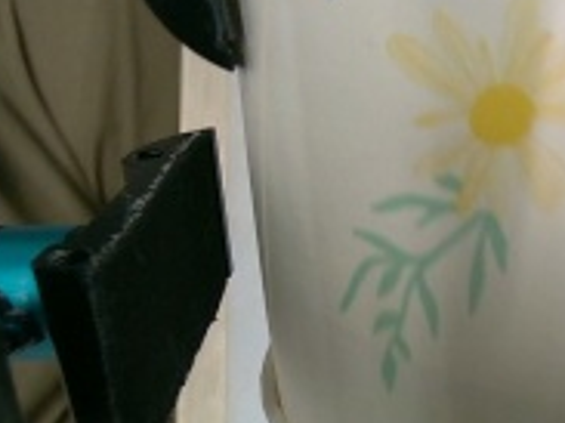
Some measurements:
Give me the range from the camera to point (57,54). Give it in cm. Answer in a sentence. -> The camera is 31.9 centimetres from point (57,54).
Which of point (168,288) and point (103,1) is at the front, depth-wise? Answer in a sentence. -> Pretty sure it's point (168,288).
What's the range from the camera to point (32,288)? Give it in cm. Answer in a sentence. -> It's roughly 8.4 centimetres from the lens.
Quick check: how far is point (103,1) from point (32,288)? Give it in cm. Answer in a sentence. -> That's roughly 26.2 centimetres.
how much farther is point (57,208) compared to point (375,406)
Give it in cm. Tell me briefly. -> About 22.4 centimetres.
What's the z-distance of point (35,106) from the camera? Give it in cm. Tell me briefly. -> About 31.4 centimetres.
